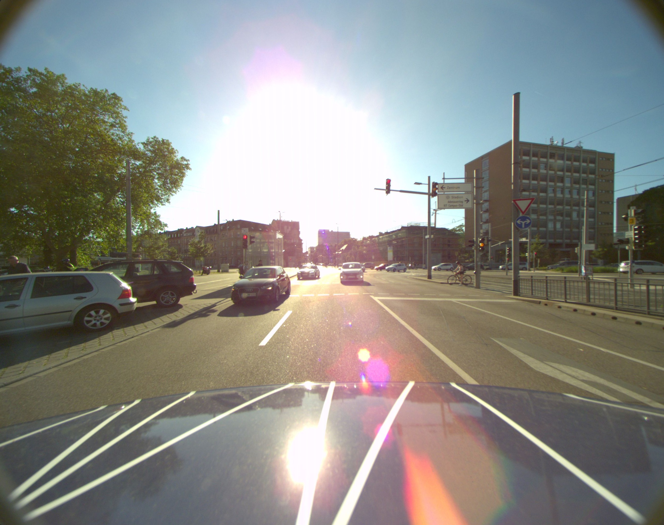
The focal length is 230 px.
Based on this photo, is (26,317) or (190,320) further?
(190,320)

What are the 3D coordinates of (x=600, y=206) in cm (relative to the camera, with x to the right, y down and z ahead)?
(8986, -1980, 7842)

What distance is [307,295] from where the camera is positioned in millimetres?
11605

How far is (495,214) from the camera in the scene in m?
75.4

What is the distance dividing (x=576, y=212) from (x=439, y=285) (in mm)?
97527

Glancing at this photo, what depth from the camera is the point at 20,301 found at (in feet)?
18.3

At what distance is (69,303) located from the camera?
518cm

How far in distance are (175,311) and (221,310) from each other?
1.59 meters

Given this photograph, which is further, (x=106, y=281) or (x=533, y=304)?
(x=533, y=304)

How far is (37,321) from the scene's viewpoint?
479cm

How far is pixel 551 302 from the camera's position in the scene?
8996 millimetres

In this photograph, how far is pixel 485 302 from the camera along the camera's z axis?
9.60 meters

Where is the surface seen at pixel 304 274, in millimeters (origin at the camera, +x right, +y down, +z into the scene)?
(-2738, 862, 21945)

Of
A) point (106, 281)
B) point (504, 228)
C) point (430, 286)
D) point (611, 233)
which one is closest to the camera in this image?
point (106, 281)

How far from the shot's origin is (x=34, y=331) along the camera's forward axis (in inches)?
189

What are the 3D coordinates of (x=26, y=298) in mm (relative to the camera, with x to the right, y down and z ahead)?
(-6308, 690, 4789)

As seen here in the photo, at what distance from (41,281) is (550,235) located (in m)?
102

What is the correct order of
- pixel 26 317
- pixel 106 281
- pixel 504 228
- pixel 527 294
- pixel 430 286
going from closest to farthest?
1. pixel 26 317
2. pixel 106 281
3. pixel 527 294
4. pixel 430 286
5. pixel 504 228

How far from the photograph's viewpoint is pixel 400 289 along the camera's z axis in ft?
44.1

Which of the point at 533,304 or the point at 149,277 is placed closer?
the point at 149,277

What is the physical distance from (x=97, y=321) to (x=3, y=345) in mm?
1331

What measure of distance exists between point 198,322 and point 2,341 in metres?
3.36

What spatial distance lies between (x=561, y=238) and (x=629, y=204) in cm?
1584
